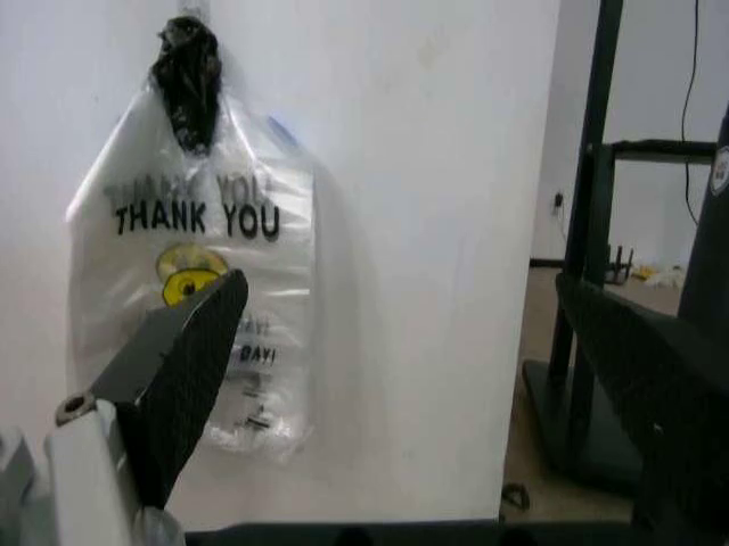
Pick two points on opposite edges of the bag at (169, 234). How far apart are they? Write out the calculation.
True span ≈ 27.2 cm
Edges: (70, 231), (314, 239)
Span in the image = √((314 − 70)² + (239 − 231)²) = 244 px
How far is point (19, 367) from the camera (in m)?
0.523
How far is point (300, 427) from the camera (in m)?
0.487
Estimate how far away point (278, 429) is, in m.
0.496
